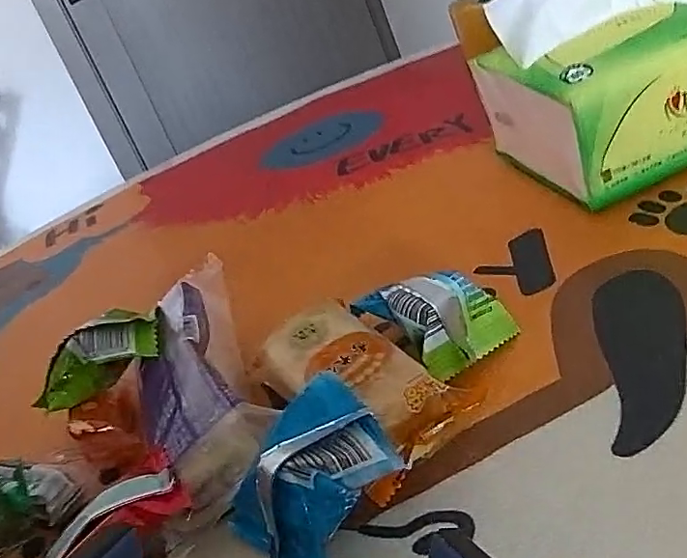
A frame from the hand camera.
what depth is pixel [143, 334] at
I need it in millimetres. A rough figure will do.
About 282 mm

How do pixel [419, 88] and pixel [548, 481] compare, which is closer to the camera?
Pixel [548, 481]

Say the depth of pixel [484, 78]. I need it in millimetres. A rough figure will do.
About 358 mm

Give the depth of pixel [602, 149] relative to the camera. I need it in millimetres. A rough figure will do.
About 300 mm

Which object lies further away from the lens, pixel [209, 415] or pixel [512, 18]?
Pixel [512, 18]

